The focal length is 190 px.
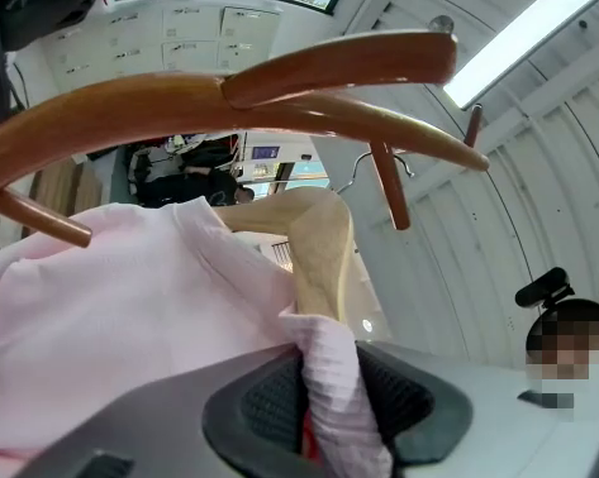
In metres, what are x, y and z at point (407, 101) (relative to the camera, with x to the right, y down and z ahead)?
(0.898, -1.256, 1.344)

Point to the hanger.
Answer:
(319, 248)

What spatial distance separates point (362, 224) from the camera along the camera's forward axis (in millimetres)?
1991

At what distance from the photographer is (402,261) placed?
5.915 ft

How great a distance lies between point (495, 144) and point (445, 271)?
3.569 feet

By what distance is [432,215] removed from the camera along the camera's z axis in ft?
4.57

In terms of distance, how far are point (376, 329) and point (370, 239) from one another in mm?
4804

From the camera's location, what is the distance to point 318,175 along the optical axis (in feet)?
15.04

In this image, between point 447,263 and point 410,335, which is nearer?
point 447,263

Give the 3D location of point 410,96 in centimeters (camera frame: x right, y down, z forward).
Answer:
(91.2, -128.2, 129.5)

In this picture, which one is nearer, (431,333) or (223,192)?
(431,333)

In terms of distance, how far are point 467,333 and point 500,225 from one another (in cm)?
101.1

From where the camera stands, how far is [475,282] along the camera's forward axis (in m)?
1.10

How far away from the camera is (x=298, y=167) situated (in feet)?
13.42

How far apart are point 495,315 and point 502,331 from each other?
0.520ft

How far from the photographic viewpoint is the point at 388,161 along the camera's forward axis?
0.484 ft

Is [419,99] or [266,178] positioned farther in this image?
[266,178]

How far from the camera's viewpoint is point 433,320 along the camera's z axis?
1.52m

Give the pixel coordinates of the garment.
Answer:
(337,400)
